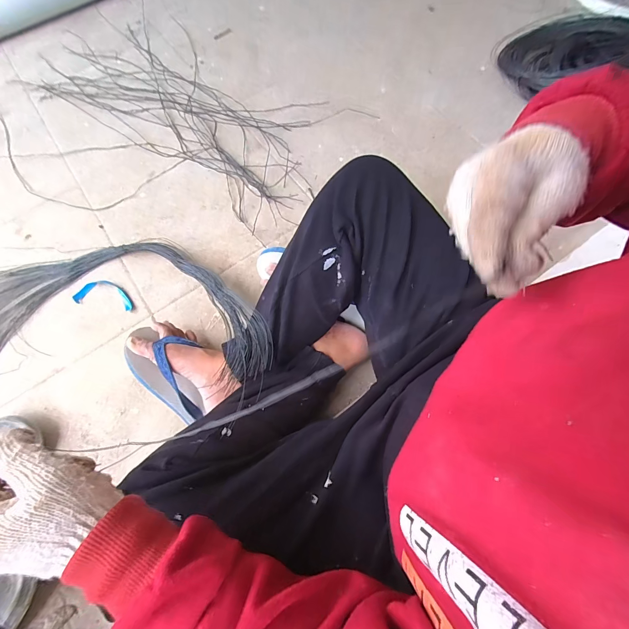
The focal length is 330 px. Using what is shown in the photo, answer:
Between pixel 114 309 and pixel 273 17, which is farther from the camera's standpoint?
pixel 273 17

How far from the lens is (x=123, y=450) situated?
531 mm

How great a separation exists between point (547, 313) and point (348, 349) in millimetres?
301

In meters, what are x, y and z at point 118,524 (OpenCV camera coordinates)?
(-0.138, 0.148, 0.228)

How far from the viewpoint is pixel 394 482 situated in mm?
273

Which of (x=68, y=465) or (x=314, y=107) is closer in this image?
(x=68, y=465)

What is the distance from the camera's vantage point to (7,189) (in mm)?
729

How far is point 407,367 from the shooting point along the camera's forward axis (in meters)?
0.392

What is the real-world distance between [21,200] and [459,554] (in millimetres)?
978

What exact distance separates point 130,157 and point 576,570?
915mm

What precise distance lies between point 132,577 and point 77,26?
126.1 cm

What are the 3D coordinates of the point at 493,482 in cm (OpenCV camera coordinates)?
(10.3, 9.6, 18.7)

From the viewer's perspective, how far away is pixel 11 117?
79.0 centimetres

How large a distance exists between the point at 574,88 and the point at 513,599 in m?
0.325

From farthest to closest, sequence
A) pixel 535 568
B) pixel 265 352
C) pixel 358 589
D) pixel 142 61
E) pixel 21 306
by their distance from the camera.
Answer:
pixel 142 61 > pixel 21 306 > pixel 265 352 > pixel 358 589 > pixel 535 568

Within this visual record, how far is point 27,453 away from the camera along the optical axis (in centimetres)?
23.1

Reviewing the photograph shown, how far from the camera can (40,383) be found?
57.3 cm

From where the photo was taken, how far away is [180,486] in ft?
1.154

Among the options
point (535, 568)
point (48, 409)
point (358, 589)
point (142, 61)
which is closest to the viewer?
point (535, 568)

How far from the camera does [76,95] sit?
78.5 cm

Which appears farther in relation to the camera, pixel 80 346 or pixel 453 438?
pixel 80 346

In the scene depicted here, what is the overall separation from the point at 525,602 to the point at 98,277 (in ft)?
2.444

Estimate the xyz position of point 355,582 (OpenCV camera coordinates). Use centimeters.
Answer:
(3.3, 21.9, 26.6)
